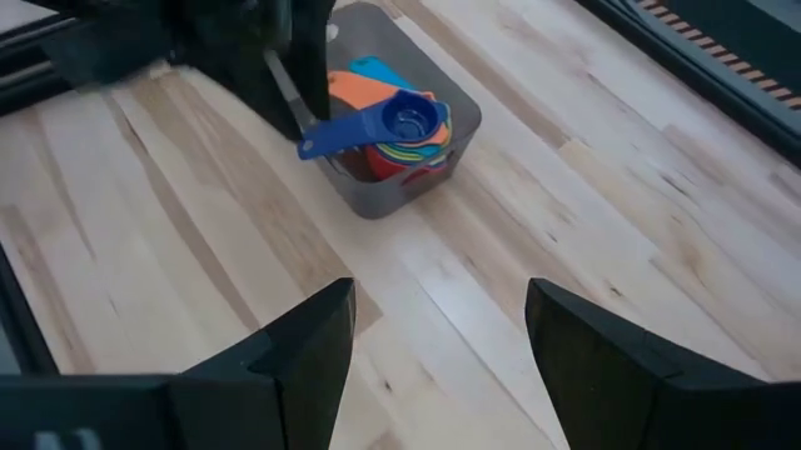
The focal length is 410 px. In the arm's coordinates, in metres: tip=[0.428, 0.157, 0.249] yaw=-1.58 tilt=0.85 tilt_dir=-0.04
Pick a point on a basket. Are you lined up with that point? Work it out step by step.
Basket: at (371, 195)
Going straight down, the gripper lands at: (407, 393)
Offset right in the image: about -0.035 m
Offset up in the image: about 0.160 m
Image right, in the arm's axes = (cos(yaw), sin(yaw)) = (cos(-1.58), sin(-1.58)) = (-0.009, -1.000)
Image up, in the arm's axes = (-sin(yaw), cos(yaw)) = (1.000, -0.009)
Move = offset right * image right + offset up * image up = -0.035 * (-0.009, -1.000) + 0.160 * (1.000, -0.009) = (0.160, 0.034) m
Target = tip + move = (0.428, 0.157) + (0.160, 0.034) = (0.588, 0.191) m
Length of the move = sqrt(0.160^2 + 0.034^2) = 0.164 m
Lined up (within 0.02 m)? 0.164 >= 0.02, so no
